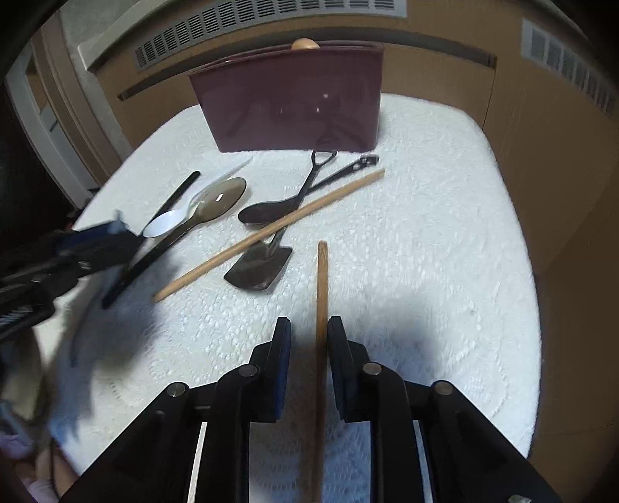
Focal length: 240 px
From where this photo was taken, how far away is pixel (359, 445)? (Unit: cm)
I'd estimate 9.3 centimetres.
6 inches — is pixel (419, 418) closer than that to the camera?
yes
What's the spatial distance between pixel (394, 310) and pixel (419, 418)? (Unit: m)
My estimate is 0.074 metres.
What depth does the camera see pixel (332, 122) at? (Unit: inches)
Looks like 7.2 inches.
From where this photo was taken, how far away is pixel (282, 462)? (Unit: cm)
That's 9.1 centimetres.
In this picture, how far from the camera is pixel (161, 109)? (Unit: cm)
Depth: 42.6 centimetres.
